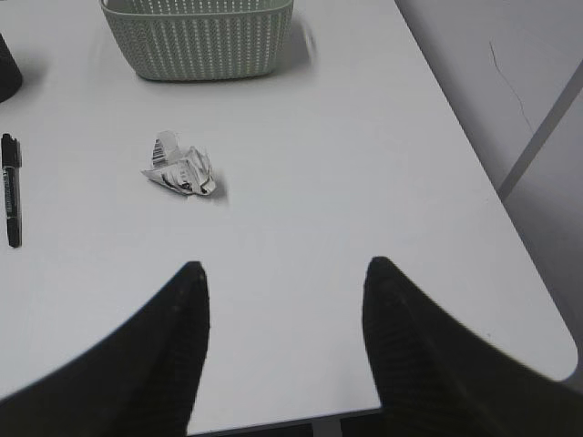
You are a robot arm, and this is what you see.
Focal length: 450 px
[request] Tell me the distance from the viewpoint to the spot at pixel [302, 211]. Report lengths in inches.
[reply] 16.5 in.
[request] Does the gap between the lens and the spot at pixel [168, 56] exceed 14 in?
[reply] Yes.
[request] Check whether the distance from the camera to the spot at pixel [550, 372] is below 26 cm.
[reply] No.
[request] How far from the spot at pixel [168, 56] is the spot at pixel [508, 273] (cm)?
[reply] 40.5 cm.
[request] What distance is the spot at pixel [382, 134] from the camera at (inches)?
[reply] 19.2 in.
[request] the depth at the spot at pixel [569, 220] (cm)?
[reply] 39.4 cm.
